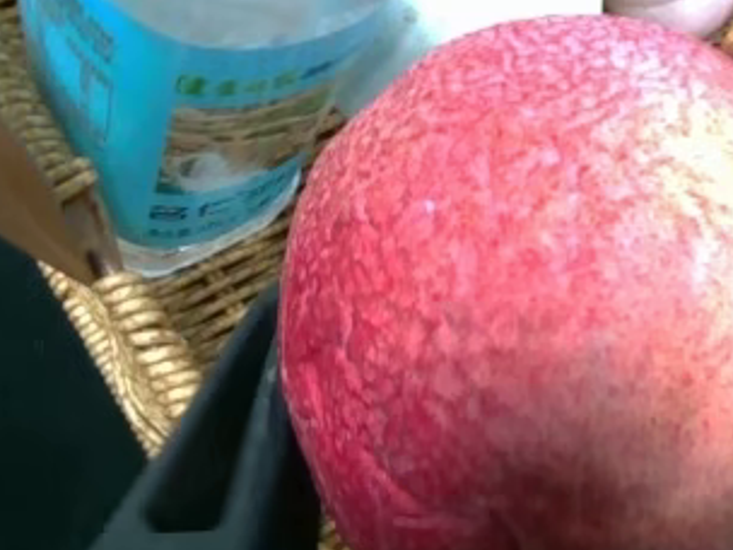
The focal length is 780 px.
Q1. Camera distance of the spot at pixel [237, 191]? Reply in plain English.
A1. The scene depth at the spot at pixel [237, 191] is 17.4cm.

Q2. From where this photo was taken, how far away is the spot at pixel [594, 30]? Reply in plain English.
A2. In this image, the depth of the spot at pixel [594, 30] is roughly 8.6cm.

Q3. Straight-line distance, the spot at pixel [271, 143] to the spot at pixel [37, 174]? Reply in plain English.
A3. The distance separating the spot at pixel [271, 143] and the spot at pixel [37, 174] is roughly 4.4cm.

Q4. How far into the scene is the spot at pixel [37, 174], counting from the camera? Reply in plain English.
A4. The z-distance from the camera to the spot at pixel [37, 174] is 13.1cm.

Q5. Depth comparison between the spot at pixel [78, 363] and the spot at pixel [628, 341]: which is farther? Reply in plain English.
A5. For the spot at pixel [78, 363] versus the spot at pixel [628, 341], the deeper object is the spot at pixel [78, 363].

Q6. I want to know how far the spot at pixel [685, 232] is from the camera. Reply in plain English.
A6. The range from the camera to the spot at pixel [685, 232] is 6.9cm.

